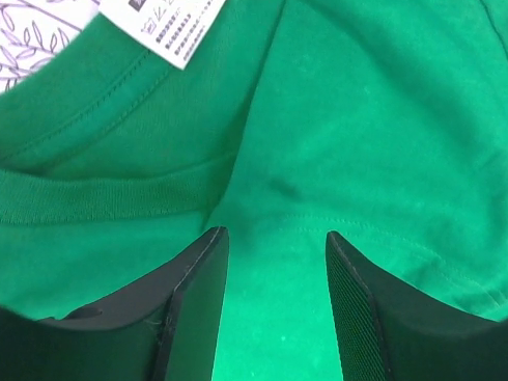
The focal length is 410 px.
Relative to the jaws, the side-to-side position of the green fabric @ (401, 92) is 2.0 inches right.
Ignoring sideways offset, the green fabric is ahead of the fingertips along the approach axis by 2.1 inches.
